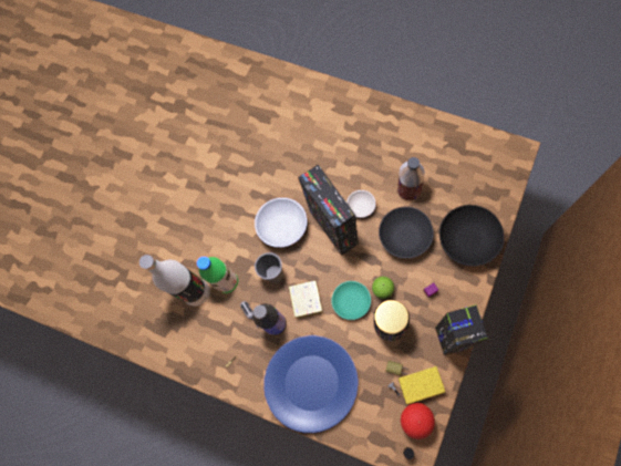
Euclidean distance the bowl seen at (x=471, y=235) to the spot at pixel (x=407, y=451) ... 1.9 feet
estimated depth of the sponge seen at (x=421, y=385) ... 3.8 feet
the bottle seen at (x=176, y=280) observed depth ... 3.8 feet
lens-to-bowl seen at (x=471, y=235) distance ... 4.3 feet
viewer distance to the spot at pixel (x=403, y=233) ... 4.4 feet
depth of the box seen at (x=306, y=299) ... 4.2 feet
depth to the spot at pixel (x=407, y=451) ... 3.7 feet
